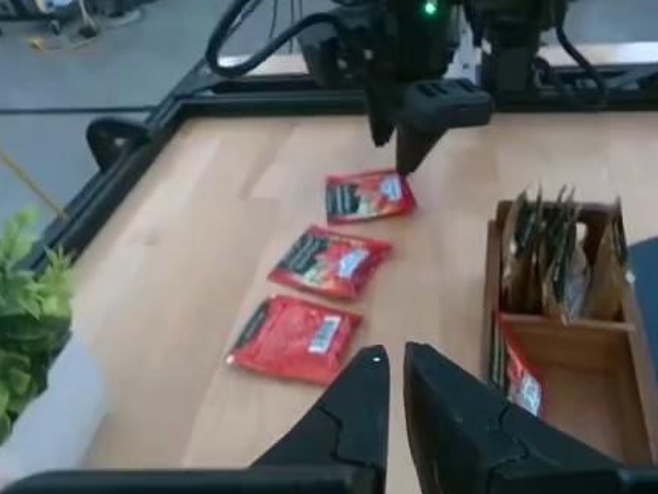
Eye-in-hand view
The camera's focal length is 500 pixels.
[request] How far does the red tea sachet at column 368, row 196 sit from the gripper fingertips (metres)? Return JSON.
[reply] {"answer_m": 0.333}
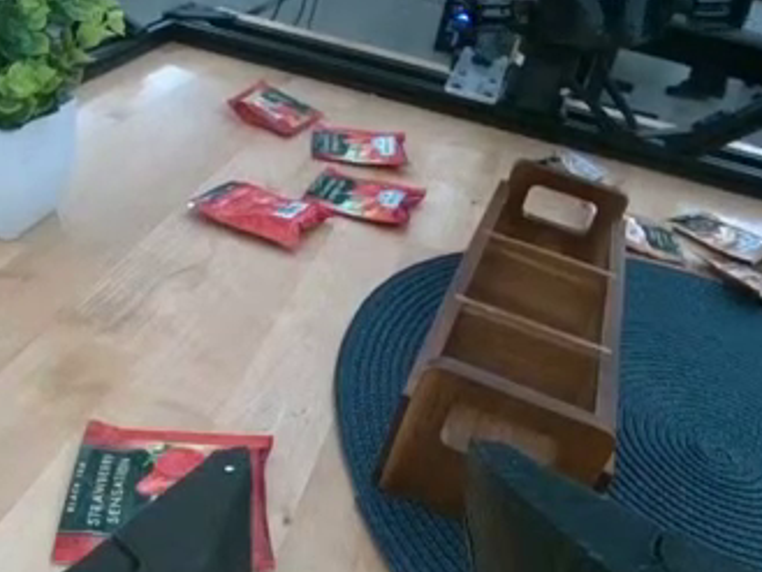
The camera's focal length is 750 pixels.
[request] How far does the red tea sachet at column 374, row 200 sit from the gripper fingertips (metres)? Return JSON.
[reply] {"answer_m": 0.425}
